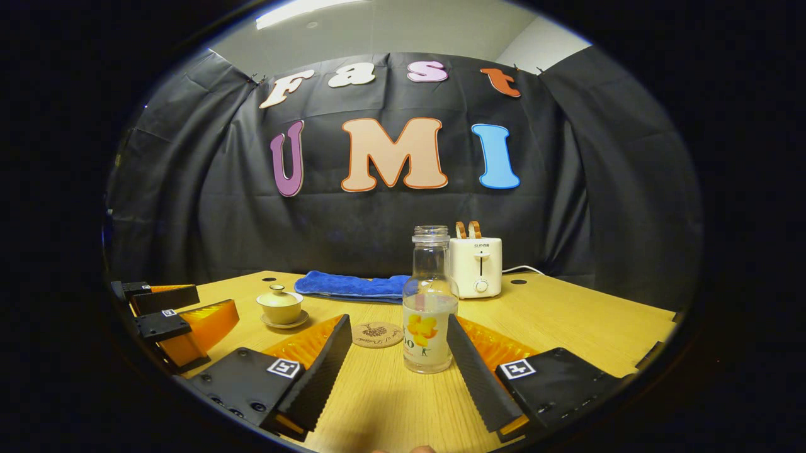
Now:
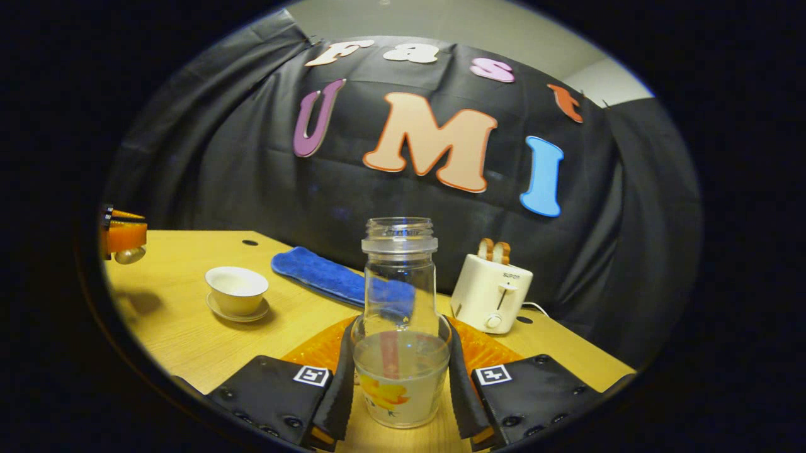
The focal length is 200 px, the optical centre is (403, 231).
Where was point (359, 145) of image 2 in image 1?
[334, 175]
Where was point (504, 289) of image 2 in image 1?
[479, 257]
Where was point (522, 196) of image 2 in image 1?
[481, 178]
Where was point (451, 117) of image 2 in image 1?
[402, 130]
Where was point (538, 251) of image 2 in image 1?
[511, 220]
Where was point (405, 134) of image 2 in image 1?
[369, 156]
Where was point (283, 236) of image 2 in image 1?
[294, 268]
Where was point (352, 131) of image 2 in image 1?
[323, 164]
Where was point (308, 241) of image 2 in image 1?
[317, 265]
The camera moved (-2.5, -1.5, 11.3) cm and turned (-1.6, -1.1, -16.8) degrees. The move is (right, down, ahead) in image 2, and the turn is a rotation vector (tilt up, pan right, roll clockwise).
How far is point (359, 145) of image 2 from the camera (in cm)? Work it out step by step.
Match in image 1: (334, 175)
Lens distortion: too large to triangulate
Depth by eye ≈ 56.2 cm
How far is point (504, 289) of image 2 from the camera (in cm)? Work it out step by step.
Match in image 1: (479, 257)
Lens distortion: too large to triangulate
Depth by eye ≈ 33.5 cm
